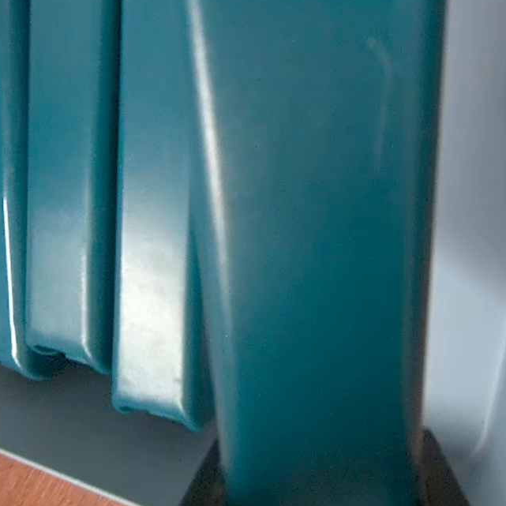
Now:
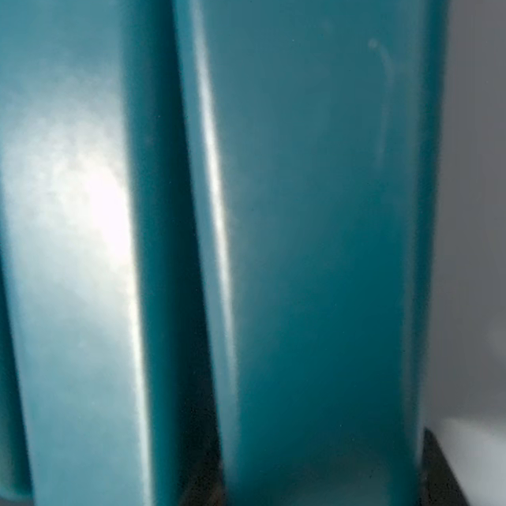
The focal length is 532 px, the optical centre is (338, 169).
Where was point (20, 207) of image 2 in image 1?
[131, 182]
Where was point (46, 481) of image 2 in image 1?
[123, 352]
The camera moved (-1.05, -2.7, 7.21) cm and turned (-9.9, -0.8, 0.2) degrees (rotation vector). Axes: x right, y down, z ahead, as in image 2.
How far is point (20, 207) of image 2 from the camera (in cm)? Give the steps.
Match in image 1: (131, 182)
Lens distortion: small
Without the rotation = (131, 182) rotated by (9.9, 0.8, -0.2) degrees = (137, 90)
Disparity in x = 137 − 20 = 117 px
Pixels from centre = 137 − 338 = -201 px
Depth = (focal length × move right − pixels from centre × move ahead) ÷ disparity = (532 × (-1.05) − (-201) × 7.21) ÷ 117 = (-558.6 − (-1449.21)) ÷ 117 = 890.61 ÷ 117 = 7.6 cm
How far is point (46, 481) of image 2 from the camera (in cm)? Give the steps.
Match in image 1: (123, 352)
Lens distortion: small, but non-square pixels can throw off triangulation
Estimated depth ≈ 9.1 cm
